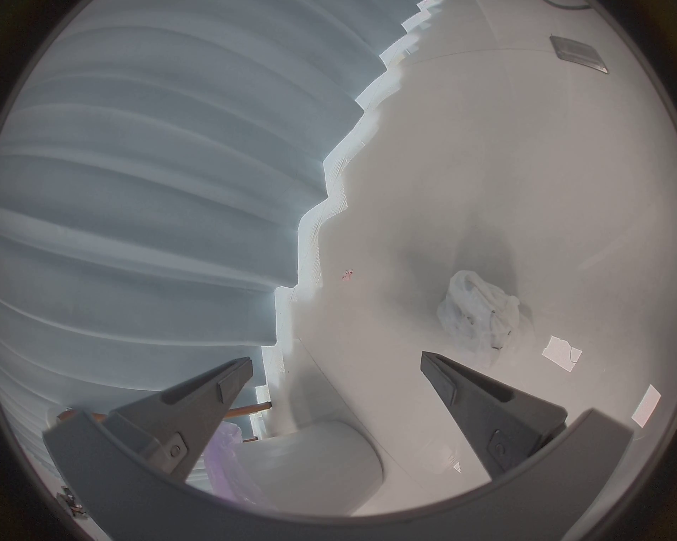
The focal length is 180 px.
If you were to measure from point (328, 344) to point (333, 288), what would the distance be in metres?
0.119

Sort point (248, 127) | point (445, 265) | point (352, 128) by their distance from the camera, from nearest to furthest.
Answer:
point (445, 265) → point (248, 127) → point (352, 128)

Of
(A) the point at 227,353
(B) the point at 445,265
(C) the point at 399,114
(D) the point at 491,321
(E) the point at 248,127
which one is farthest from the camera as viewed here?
(A) the point at 227,353

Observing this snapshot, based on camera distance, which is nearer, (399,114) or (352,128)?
(399,114)

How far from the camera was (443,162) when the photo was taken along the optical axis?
0.246 metres

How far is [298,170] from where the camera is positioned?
1.228ft

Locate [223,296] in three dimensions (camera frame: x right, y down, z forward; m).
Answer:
(-0.294, 0.067, 0.420)

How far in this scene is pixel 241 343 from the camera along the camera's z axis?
420 millimetres

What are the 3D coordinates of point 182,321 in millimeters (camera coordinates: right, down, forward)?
(-359, 117, 334)

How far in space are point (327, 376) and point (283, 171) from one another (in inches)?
17.74

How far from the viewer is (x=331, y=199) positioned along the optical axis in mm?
444

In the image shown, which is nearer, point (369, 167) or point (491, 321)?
point (491, 321)

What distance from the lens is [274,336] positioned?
1.578ft

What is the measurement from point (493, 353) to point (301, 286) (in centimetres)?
42.4

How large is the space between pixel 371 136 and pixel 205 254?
458 millimetres

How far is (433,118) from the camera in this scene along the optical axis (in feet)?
0.878

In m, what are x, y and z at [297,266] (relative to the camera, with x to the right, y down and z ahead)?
(-0.105, -0.011, 0.457)

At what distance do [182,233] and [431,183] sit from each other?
1.497 ft

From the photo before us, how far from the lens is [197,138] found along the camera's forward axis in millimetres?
228

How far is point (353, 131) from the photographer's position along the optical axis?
41.6 centimetres

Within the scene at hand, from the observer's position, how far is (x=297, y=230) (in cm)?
49.6

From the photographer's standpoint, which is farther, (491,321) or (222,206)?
(222,206)

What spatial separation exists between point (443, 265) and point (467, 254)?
0.115ft
